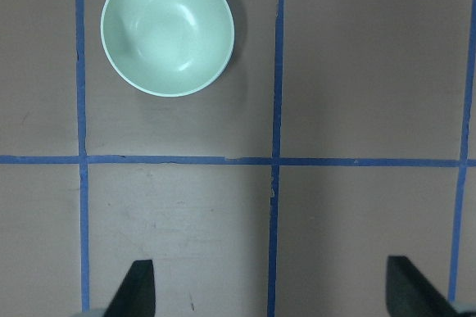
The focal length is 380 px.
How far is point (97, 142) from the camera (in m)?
0.47
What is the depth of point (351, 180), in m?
0.49
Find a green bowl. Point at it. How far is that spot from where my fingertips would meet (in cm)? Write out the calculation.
Where the fingertips would meet: at (267, 266), depth ≈ 16.0 cm
Green bowl: at (167, 24), depth ≈ 45.2 cm
Forward = object depth - fingertip depth = 45.2 - 16.0 = 29.2 cm
Right of the fingertips ≈ -9.6 cm
Down from the fingertips ≈ -18.4 cm
Total distance = √(forward² + right² + down²) = √(29.2² + (-9.6)² + (-18.4)²) = 35.8 cm
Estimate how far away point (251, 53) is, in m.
0.47
